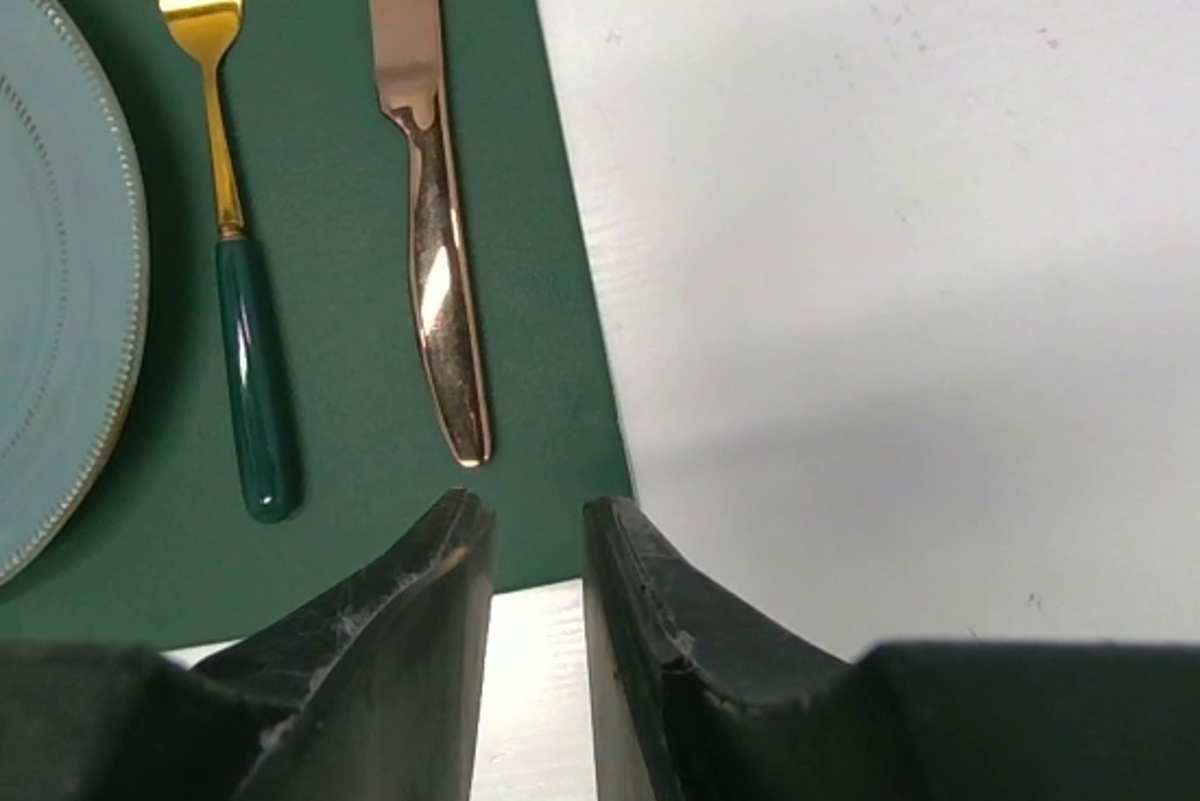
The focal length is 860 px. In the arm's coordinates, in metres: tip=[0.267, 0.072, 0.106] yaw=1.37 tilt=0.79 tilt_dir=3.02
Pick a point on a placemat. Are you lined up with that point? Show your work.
Placemat: pixel (164, 564)
Where the gripper would land if lowered vertically: (568, 442)
Offset right in the image ~ -0.123 m
Offset up in the image ~ -0.039 m
Image right, in the arm's axes = (cos(yaw), sin(yaw)) = (cos(1.37), sin(1.37)) = (0.199, 0.980)
Image up, in the arm's axes = (-sin(yaw), cos(yaw)) = (-0.980, 0.199)
Move = offset right * image right + offset up * image up = -0.123 * (0.199, 0.980) + (-0.039) * (-0.980, 0.199) = (0.014, -0.128) m
New position = tip + move = (0.267, 0.072) + (0.014, -0.128) = (0.281, -0.056) m
Length of the move = sqrt(0.014**2 + (-0.128)**2) = 0.129 m
Lined up (within 0.02 m)? 0.129 >= 0.02, so no
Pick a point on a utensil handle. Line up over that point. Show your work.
Utensil handle: pixel (439, 284)
Where the gripper would land if lowered vertically: (568, 442)
Offset right in the image ~ -0.036 m
Offset up in the image ~ 0.045 m
Image right, in the arm's axes = (cos(yaw), sin(yaw)) = (cos(1.37), sin(1.37)) = (0.199, 0.980)
Image up, in the arm's axes = (-sin(yaw), cos(yaw)) = (-0.980, 0.199)
Move = offset right * image right + offset up * image up = -0.036 * (0.199, 0.980) + 0.045 * (-0.980, 0.199) = (-0.051, -0.026) m
New position = tip + move = (0.267, 0.072) + (-0.051, -0.026) = (0.216, 0.046) m
Length of the move = sqrt((-0.051)**2 + (-0.026)**2) = 0.057 m
Lined up already (within 0.02 m)? 0.057 >= 0.02, so no
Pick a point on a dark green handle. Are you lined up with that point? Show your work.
Dark green handle: pixel (260, 411)
Where the gripper would land if lowered vertically: (568, 442)
Offset right in the image ~ -0.087 m
Offset up in the image ~ 0.009 m
Image right, in the arm's axes = (cos(yaw), sin(yaw)) = (cos(1.37), sin(1.37)) = (0.199, 0.980)
Image up, in the arm's axes = (-sin(yaw), cos(yaw)) = (-0.980, 0.199)
Move = offset right * image right + offset up * image up = -0.087 * (0.199, 0.980) + 0.009 * (-0.980, 0.199) = (-0.026, -0.083) m
New position = tip + move = (0.267, 0.072) + (-0.026, -0.083) = (0.241, -0.011) m
Length of the move = sqrt((-0.026)**2 + (-0.083)**2) = 0.087 m
Lined up (within 0.02 m)? 0.087 >= 0.02, so no
